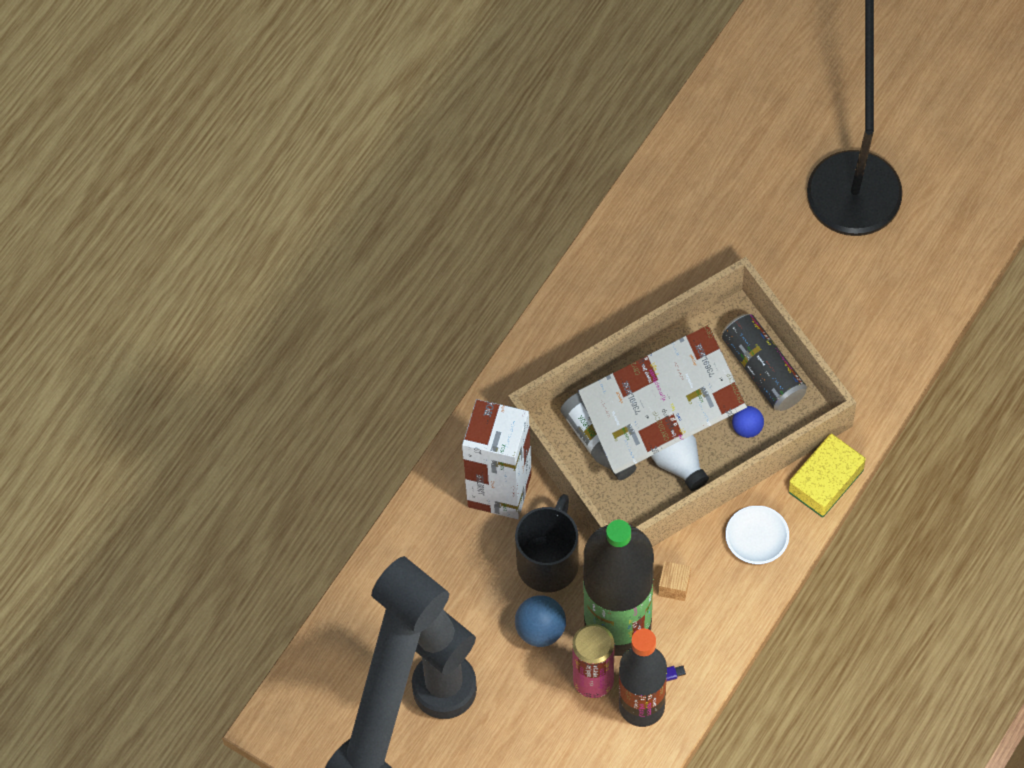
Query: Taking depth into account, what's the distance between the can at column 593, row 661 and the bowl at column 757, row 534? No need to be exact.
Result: 0.3 m
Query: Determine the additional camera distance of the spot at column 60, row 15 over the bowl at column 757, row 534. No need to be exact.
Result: 1.2 m
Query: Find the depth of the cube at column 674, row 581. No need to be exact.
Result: 4.4 m
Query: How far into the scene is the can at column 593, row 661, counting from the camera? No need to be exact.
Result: 4.3 m
